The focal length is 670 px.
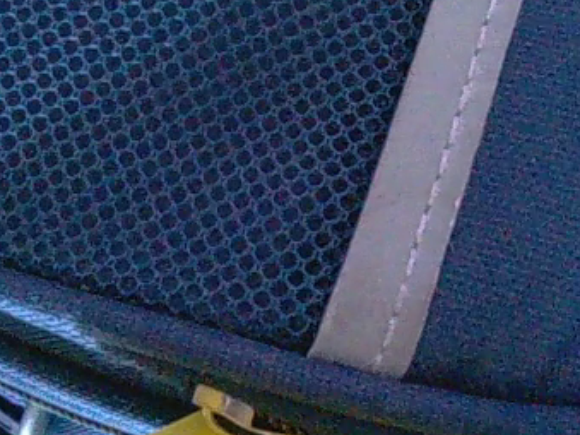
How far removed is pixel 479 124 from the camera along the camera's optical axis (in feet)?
0.256

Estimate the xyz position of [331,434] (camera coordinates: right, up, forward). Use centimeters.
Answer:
(0.4, -2.3, 7.3)

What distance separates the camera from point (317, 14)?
84 mm

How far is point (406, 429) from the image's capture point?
7.2 centimetres

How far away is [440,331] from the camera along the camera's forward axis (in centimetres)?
7.5

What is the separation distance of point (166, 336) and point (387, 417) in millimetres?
25

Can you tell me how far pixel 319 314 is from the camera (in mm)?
78

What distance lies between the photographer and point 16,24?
8.1 cm

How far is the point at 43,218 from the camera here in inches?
3.10

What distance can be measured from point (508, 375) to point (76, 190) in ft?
0.178

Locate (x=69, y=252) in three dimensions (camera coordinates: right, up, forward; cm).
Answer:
(-2.6, -0.4, 7.8)

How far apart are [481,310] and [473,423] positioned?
0.012 meters

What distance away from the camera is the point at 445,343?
0.075 metres

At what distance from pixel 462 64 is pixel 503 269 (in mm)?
24

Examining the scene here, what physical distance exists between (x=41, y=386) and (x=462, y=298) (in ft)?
0.175

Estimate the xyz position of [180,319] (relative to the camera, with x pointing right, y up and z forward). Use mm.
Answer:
(-13, -12, 77)

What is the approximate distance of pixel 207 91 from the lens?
8.2 centimetres

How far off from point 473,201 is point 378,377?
23 millimetres
